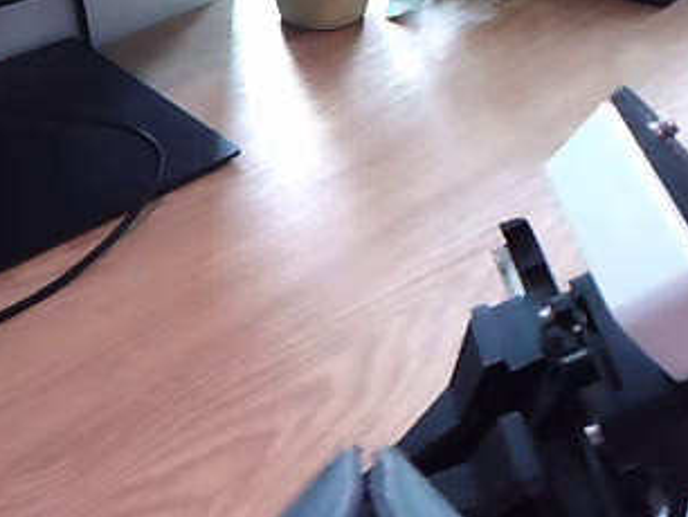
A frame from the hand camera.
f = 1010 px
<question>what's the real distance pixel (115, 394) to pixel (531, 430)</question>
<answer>About 19.5 centimeters.</answer>
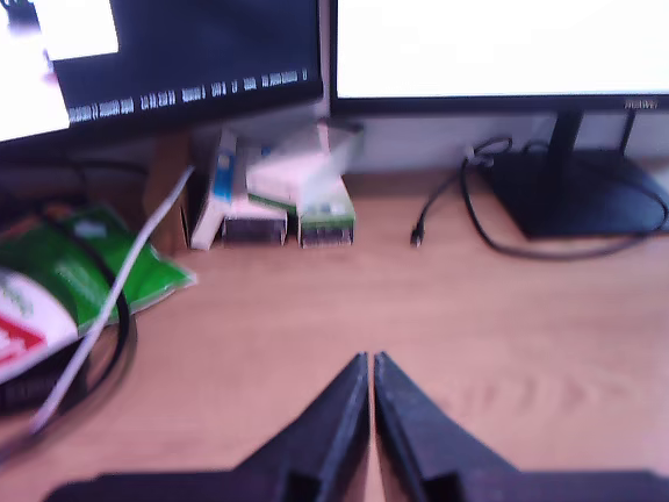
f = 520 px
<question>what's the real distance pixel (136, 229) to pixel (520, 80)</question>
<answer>About 33.9 centimeters.</answer>
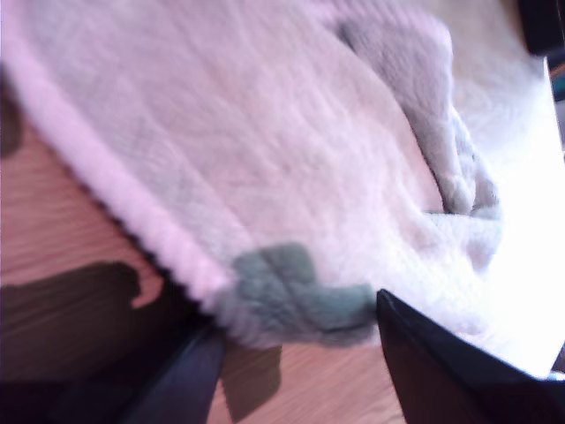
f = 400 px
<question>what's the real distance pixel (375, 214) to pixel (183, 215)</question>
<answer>About 8.7 centimeters.</answer>
